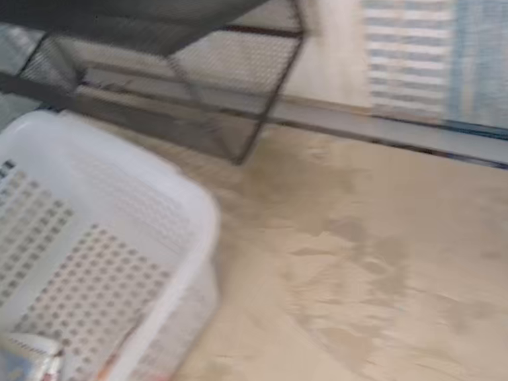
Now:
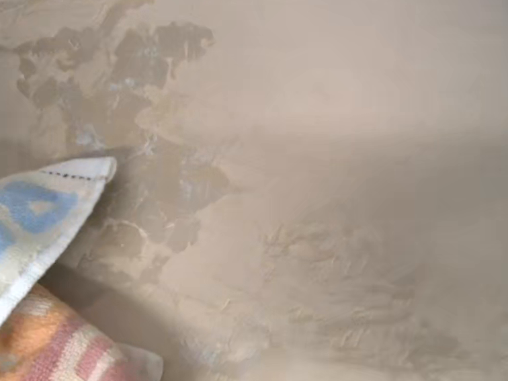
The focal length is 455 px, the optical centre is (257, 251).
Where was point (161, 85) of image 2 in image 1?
out of view
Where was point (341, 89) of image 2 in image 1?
out of view
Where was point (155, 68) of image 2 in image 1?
out of view
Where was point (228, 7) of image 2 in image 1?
out of view
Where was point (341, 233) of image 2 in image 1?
out of view
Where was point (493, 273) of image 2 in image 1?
out of view
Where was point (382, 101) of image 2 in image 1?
out of view
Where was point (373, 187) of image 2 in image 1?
out of view
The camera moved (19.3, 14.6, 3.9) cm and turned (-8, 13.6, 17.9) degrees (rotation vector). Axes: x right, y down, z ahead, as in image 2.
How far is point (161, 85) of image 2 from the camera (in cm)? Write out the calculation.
In image 1: out of view, so can't triangulate
Depth ≈ 25.8 cm
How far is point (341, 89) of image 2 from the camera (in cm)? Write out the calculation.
In image 1: out of view, so can't triangulate
Depth ≈ 23.2 cm
